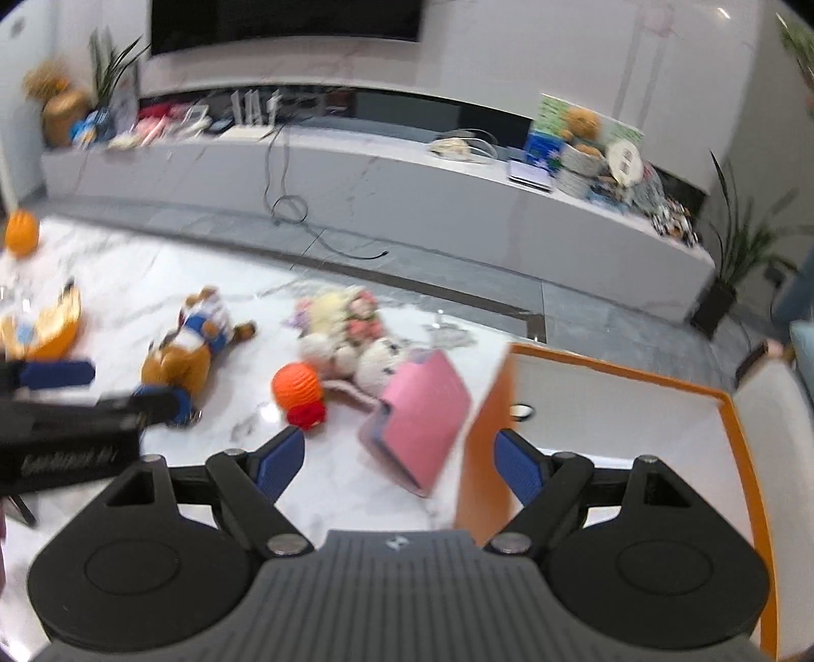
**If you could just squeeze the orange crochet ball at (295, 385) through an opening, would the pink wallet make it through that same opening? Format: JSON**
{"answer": "no"}

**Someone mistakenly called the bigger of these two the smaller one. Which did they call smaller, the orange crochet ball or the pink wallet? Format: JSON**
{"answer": "the pink wallet"}

